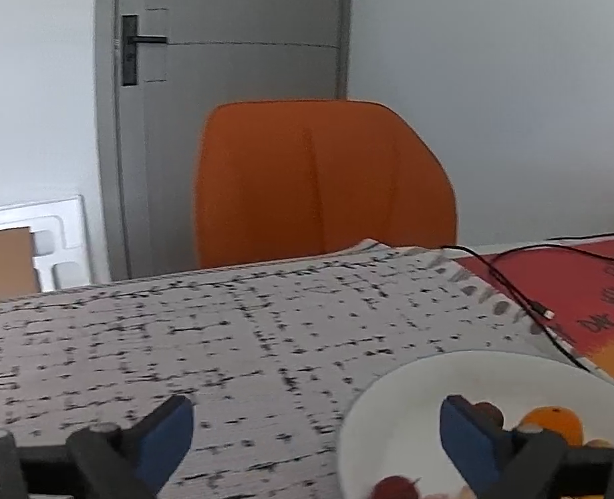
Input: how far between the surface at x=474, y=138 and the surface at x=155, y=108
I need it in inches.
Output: ~39.4 in
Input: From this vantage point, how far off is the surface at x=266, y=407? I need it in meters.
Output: ~0.310 m
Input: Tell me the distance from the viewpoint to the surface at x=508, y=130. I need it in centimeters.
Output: ~106.9 cm
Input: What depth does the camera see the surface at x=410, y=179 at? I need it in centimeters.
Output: ~85.5 cm
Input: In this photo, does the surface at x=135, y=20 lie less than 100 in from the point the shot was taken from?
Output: Yep
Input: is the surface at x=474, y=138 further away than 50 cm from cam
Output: Yep
